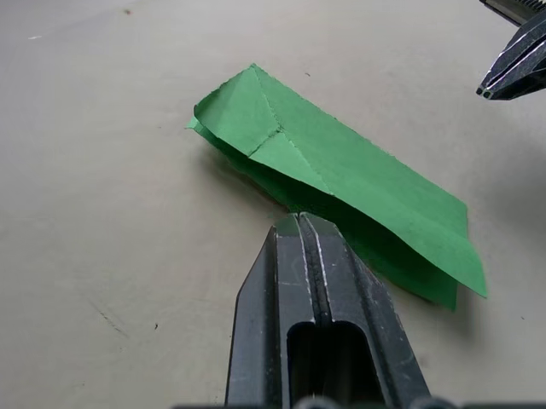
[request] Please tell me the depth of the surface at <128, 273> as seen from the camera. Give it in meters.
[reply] 0.121 meters
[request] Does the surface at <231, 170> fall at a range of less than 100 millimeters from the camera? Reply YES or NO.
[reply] NO
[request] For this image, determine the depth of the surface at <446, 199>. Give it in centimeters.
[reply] 18.2 centimeters
